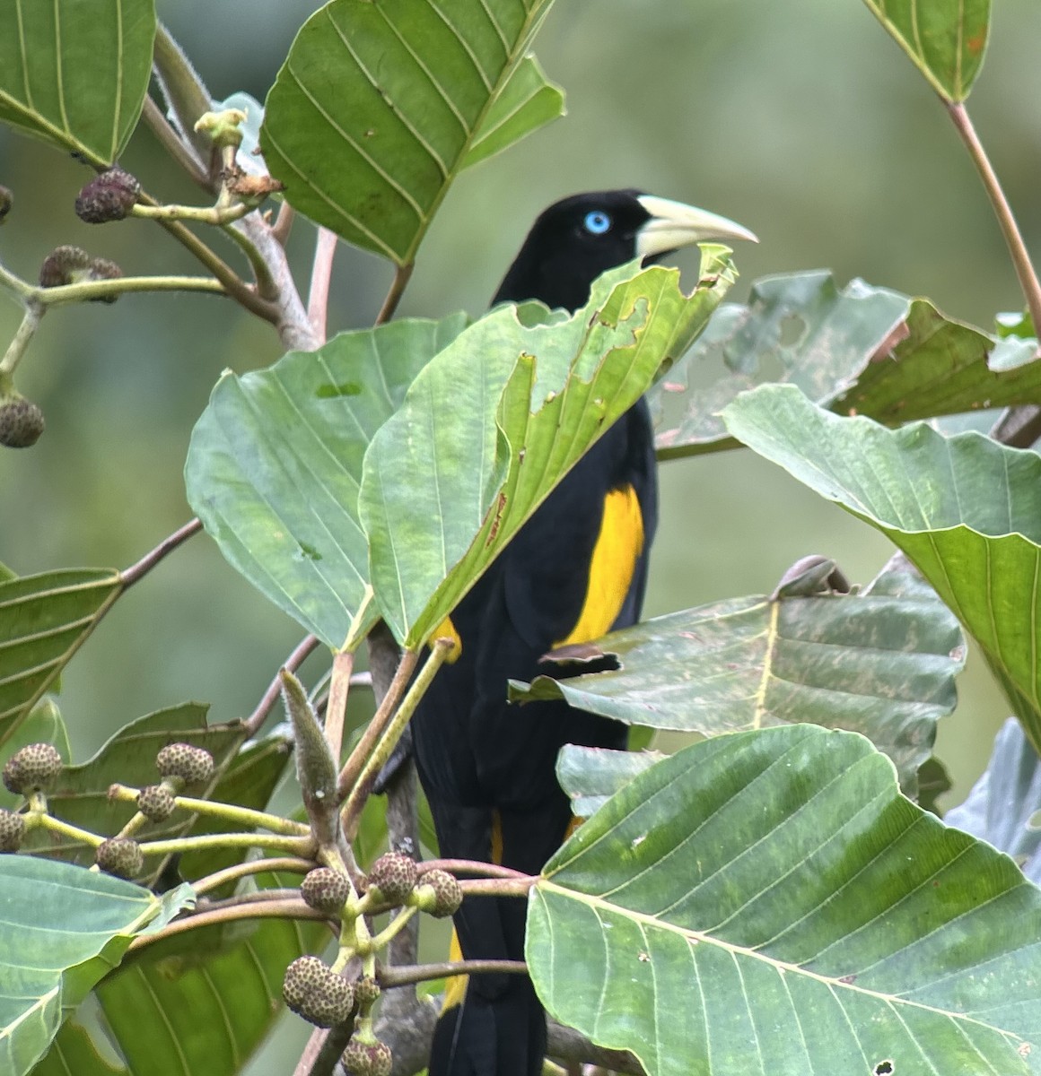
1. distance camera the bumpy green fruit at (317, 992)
22.4 inches
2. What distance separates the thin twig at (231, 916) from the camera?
24.0 inches
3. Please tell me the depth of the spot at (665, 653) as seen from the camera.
28.5 inches
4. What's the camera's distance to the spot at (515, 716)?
34.9 inches
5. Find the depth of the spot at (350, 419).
31.7 inches
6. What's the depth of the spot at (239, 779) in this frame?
32.9 inches
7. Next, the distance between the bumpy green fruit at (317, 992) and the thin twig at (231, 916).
2.0 inches
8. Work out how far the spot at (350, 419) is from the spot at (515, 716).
6.0 inches
